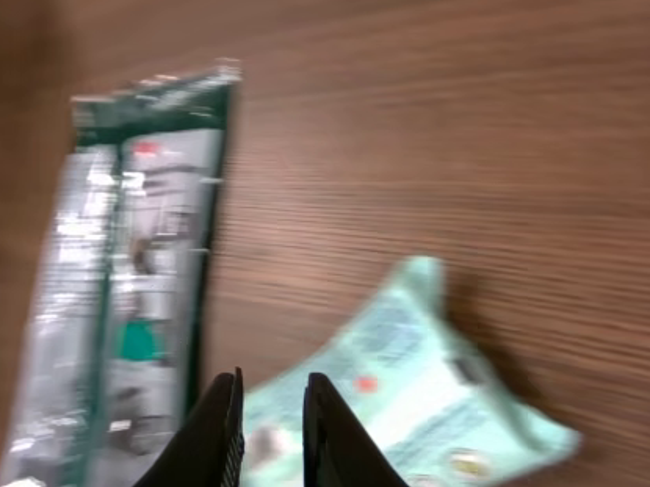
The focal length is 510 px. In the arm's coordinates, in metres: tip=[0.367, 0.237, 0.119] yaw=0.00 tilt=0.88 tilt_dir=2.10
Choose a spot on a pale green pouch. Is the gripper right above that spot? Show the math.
Pale green pouch: at (462, 439)
Going straight down, the gripper lands at: (426, 381)
Offset right in the picture ≈ 0.011 m
Offset up in the picture ≈ -0.019 m
Picture right, in the arm's axes = (cos(yaw), sin(yaw)) = (cos(0.00), sin(0.00)) = (1.000, 0.000)
Picture up, in the arm's axes = (-sin(yaw), cos(yaw)) = (0.000, 1.000)
Move = offset right · picture right + offset up · picture up = 0.011 · (1.000, 0.000) + (-0.019) · (0.000, 1.000) = (0.011, -0.019) m
New position = tip + move = (0.367, 0.237) + (0.011, -0.019) = (0.378, 0.218) m
Distance to move = √(0.011² + (-0.019)²) = 0.022 m
Lined up (within 0.02 m)? 0.022 ≥ 0.02, so no
